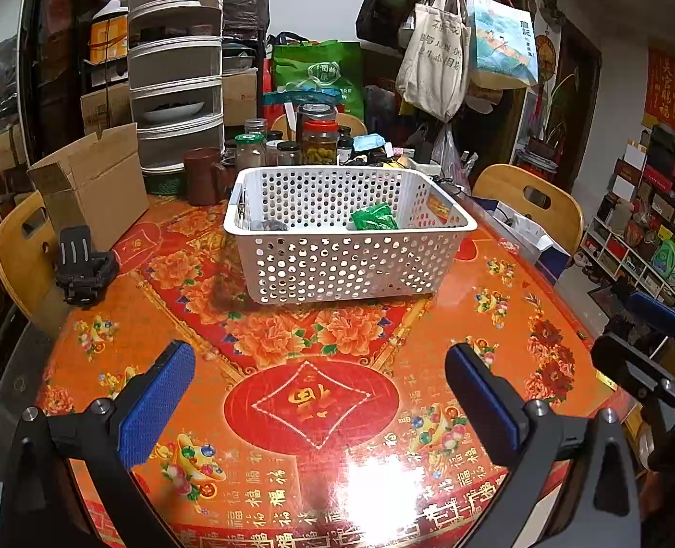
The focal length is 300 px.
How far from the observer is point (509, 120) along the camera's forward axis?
1731 mm

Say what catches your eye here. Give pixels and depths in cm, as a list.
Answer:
- white perforated basket (347, 266): 33.6 cm
- brown mug (202, 175): 54.2 cm
- black clamp-like gadget (82, 266): 31.3 cm
- cardboard box (92, 185): 35.0 cm

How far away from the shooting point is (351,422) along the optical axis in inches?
10.66

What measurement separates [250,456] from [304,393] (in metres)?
0.09

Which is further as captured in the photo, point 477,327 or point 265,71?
point 265,71

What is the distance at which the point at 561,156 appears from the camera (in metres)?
2.31

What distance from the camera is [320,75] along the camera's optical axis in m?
0.99

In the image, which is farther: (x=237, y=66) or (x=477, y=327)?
(x=237, y=66)

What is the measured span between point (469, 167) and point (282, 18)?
112.0 cm

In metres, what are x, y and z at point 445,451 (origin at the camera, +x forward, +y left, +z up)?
(0.246, -0.111, -0.181)

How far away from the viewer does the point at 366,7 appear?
689 mm

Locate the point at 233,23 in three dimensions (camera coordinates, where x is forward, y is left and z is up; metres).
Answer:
(0.734, 0.365, 0.909)

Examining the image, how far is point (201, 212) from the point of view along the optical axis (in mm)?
558

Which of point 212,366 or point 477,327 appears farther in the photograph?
point 477,327

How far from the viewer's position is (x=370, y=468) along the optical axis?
0.23 metres

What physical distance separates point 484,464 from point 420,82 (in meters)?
1.02

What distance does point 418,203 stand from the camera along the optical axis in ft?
1.60

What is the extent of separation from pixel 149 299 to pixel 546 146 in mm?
2462
